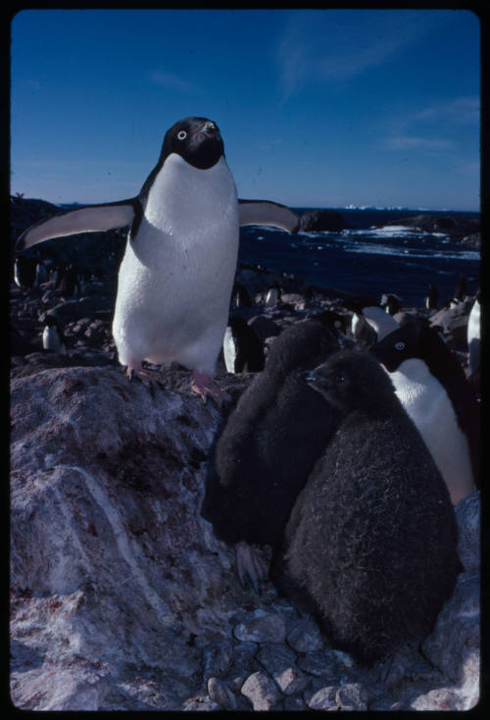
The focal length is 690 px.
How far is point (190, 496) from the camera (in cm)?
138.2
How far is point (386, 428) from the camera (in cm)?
123.7
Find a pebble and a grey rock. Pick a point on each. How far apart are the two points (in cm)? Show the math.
Pebble: at (262, 628), depth: about 117.6 cm
Grey rock: at (459, 640), depth: about 108.5 cm
Difference across the image: about 30.8 cm
Depth difference = 117.6 - 108.5 = 9.1 cm
Distance = sqrt(difference across the image^2 + depth difference^2) = sqrt(30.8^2 + 9.1^2) = 32.1 cm
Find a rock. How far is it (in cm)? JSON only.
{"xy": [111, 535], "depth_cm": 121.5}
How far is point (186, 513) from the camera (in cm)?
134.4
